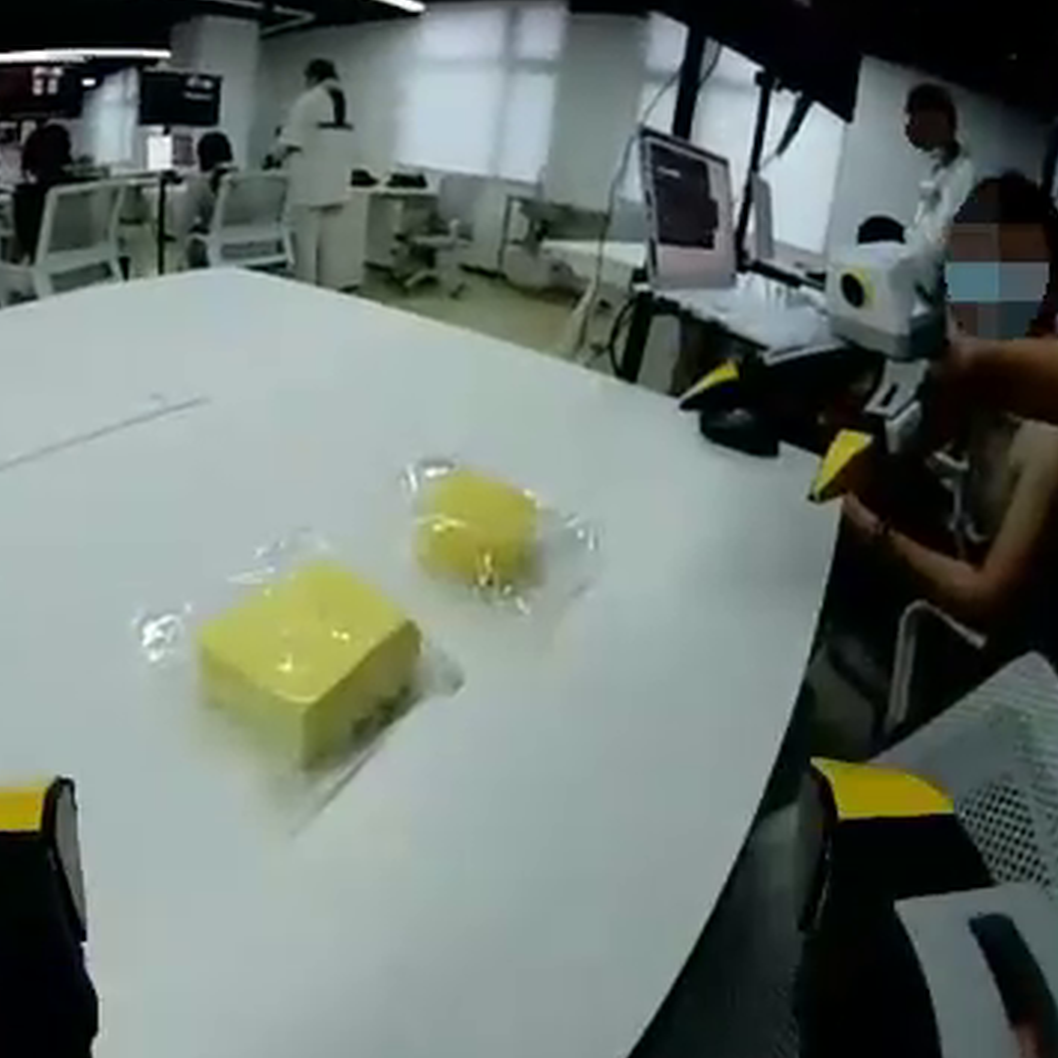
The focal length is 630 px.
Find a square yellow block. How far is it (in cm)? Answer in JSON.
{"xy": [314, 654], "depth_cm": 26.8}
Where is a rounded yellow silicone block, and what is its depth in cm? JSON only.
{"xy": [472, 517], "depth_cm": 38.7}
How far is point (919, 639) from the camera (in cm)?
68.9
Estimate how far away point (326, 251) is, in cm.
373.8
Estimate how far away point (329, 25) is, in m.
5.031
